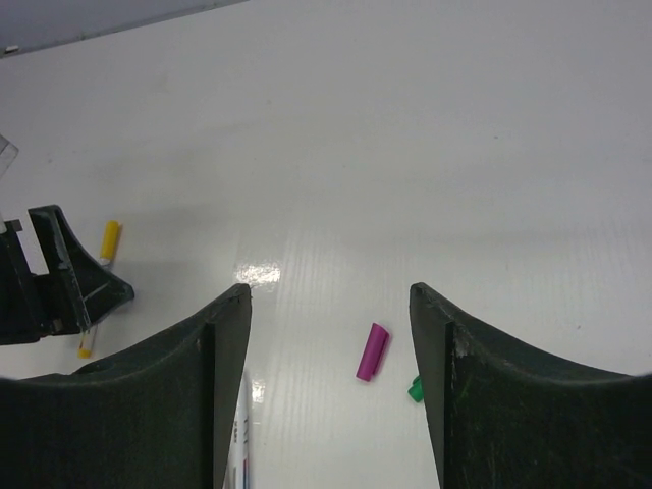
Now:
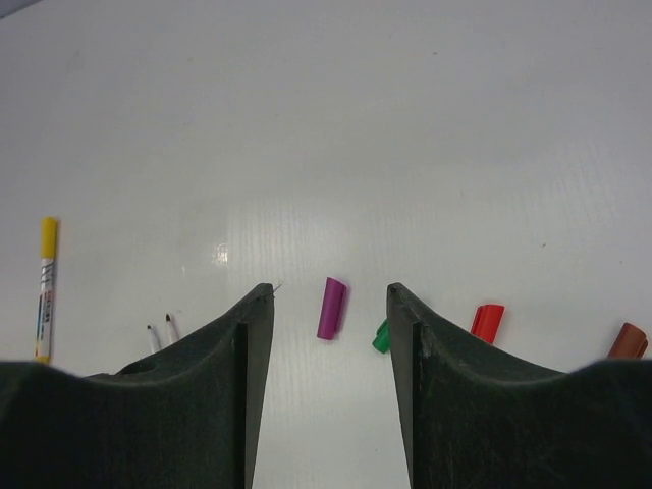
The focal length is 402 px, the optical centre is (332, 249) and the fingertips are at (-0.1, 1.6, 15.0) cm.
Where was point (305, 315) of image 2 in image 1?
[346, 354]
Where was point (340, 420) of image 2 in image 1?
[368, 458]
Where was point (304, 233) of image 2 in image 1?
[354, 277]
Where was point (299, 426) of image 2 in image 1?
[326, 457]
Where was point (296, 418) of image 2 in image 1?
[325, 449]
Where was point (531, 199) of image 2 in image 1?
[570, 282]
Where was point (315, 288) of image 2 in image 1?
[359, 331]
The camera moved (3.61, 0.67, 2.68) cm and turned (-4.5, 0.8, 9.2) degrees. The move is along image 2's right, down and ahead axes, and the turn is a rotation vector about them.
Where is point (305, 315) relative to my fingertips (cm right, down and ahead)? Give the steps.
Match in image 1: (346, 354)
Lens distortion: small
With the camera's turn undone = (346, 354) rotated by (4.5, -0.8, -9.2) degrees = (354, 318)
Disparity in x = 354 - 305 = 49 px
Pixels from centre = 354 - 332 = 22 px
Depth = (focal length · move right - pixels from centre · move ahead) / disparity = (402 · 3.61 - 22 · 2.68) / 49 = (1451.22 - 58.96) / 49 = 1392.26 / 49 = 28.4 cm
Right of the camera = (x - centre x) · depth / focal length = (305 - 332) · 28.4 / 402 = -1.9 cm
Down from the camera = (y - centre y) · depth / focal length = (315 - 249) · 28.4 / 402 = 4.7 cm
From the fingertips = (right, down, depth) - fingertips = (-1.9, 4.7, 28.4) - (-0.1, 1.6, 15.0) = (-1.8, 3.1, 13.4) cm
Between the fingers? no
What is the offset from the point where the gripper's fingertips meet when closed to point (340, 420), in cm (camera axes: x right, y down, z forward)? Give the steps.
Match in image 1: (368, 458)
Lens distortion: small
With the camera's turn undone = (368, 458) rotated by (4.5, -0.8, -9.2) degrees = (390, 412)
Disparity in x = 390 - 340 = 50 px
Pixels from centre = 390 - 332 = 58 px
Depth = (focal length · move right - pixels from centre · move ahead) / disparity = (402 · 3.61 - 58 · 2.68) / 50 = (1451.22 - 155.44) / 50 = 1295.78 / 50 = 25.9 cm
Right of the camera = (x - centre x) · depth / focal length = (340 - 332) · 25.9 / 402 = 0.5 cm
Down from the camera = (y - centre y) · depth / focal length = (420 - 249) · 25.9 / 402 = 11.0 cm
From the fingertips = (right, down, depth) - fingertips = (0.5, 11.0, 25.9) - (-0.1, 1.6, 15.0) = (0.6, 9.4, 10.9) cm
Between the fingers? no
